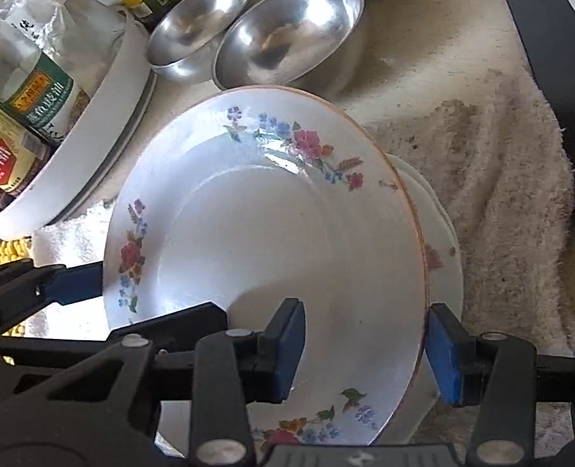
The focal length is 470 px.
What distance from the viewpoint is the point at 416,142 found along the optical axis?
26.3 cm

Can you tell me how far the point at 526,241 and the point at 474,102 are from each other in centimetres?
10.3

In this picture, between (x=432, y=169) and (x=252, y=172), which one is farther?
(x=432, y=169)

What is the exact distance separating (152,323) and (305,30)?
0.243 meters

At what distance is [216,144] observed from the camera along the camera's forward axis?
0.645 feet

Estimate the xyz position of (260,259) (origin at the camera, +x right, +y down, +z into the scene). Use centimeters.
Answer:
(-1.0, 1.0, 18.3)

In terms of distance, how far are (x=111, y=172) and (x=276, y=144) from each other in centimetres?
30.4

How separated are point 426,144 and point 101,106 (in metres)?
0.299

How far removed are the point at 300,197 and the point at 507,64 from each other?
7.19 inches

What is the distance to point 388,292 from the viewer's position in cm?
14.3

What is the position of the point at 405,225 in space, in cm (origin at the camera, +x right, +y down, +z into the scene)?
(3.5, -0.2, 13.9)

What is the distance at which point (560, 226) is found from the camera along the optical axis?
19.1 cm

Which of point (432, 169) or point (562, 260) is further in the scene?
point (432, 169)

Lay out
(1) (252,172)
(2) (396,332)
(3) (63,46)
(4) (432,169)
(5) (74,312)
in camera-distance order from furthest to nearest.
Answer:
(3) (63,46) → (5) (74,312) → (4) (432,169) → (1) (252,172) → (2) (396,332)

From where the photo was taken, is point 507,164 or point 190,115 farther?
point 507,164

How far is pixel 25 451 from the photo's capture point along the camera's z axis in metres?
0.055

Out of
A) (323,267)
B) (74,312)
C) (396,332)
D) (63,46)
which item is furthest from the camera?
(63,46)

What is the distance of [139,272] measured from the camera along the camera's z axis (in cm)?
22.3

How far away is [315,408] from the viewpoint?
15.5 centimetres

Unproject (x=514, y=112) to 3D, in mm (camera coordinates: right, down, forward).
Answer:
(123, -66, 232)

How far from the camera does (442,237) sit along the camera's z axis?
192 mm

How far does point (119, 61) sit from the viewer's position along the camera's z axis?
1.370ft

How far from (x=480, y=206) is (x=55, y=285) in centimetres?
22.2
